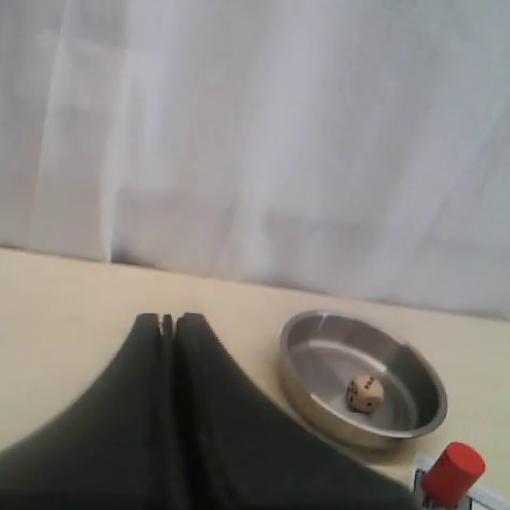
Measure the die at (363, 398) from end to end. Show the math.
True size ≈ 4.1 cm
Endpoints: (360, 413), (370, 375)
Size in pixels = sqrt((370 - 360)^2 + (413 - 375)^2) = 39 px
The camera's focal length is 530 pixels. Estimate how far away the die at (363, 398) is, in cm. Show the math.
Distance = focal length * true size / size in pixels = 530 * 4.1 / 39 = 55.7 cm
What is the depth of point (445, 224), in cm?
70.9
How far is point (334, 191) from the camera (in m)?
0.682
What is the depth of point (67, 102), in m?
0.603
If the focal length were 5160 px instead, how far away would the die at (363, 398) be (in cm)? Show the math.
Distance = focal length * true size / size in pixels = 5160 * 4.1 / 39 = 542.5 cm
